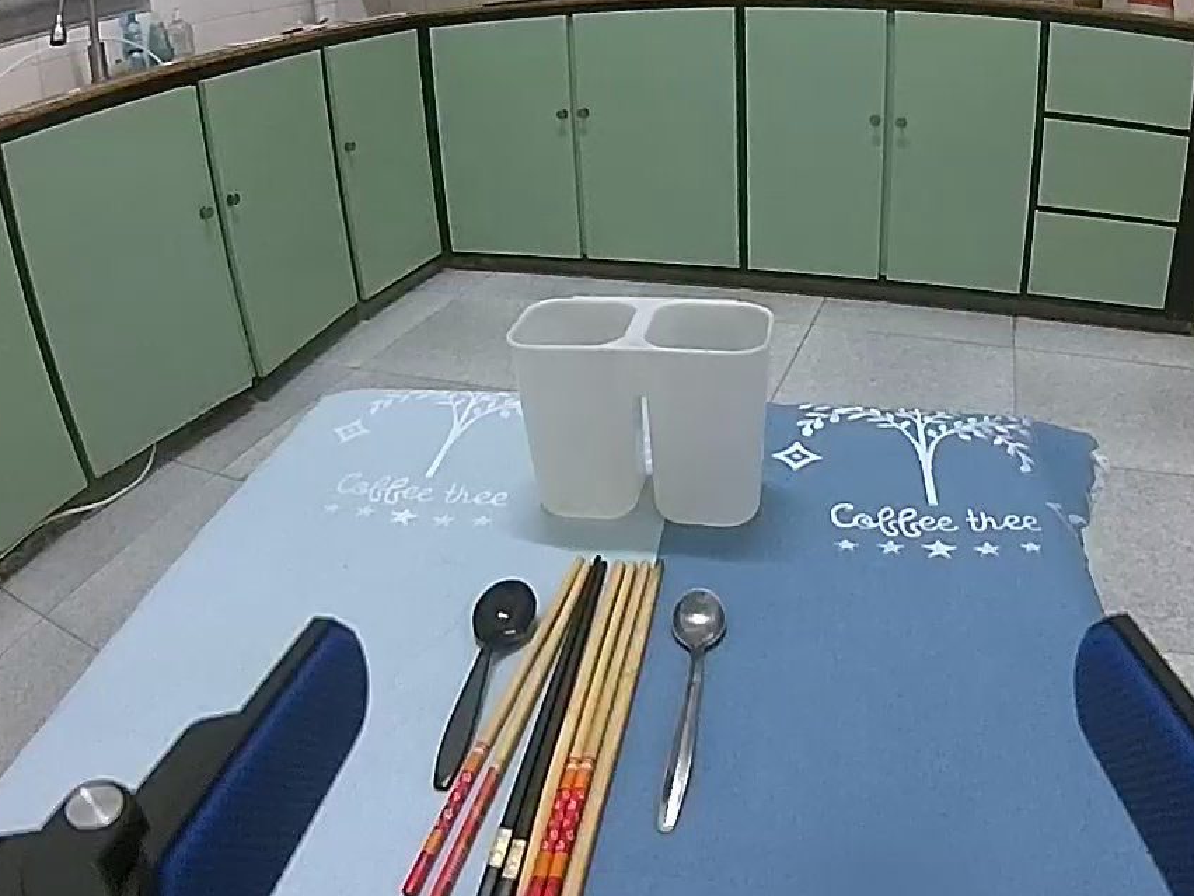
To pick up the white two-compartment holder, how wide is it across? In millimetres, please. 142
